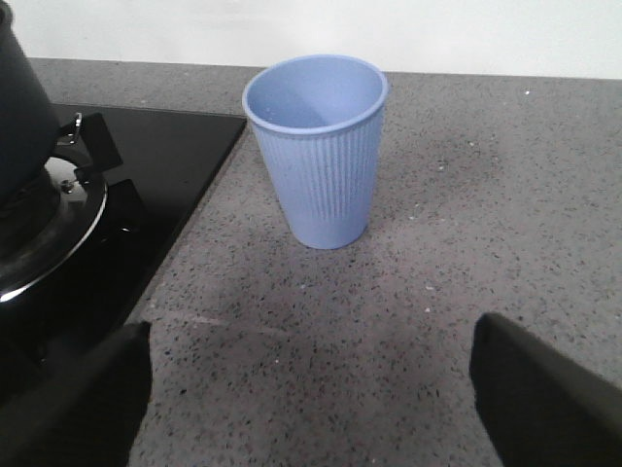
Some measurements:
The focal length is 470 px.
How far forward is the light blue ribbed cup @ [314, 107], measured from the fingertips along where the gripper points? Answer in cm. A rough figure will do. Still 22cm.
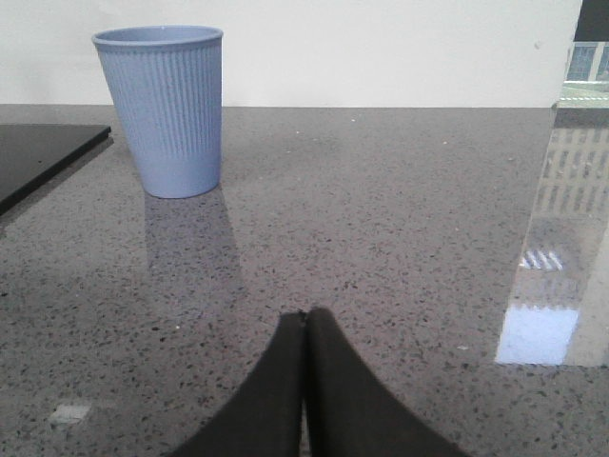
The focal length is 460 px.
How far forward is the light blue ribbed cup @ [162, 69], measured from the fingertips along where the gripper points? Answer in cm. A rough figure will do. Still 19cm.
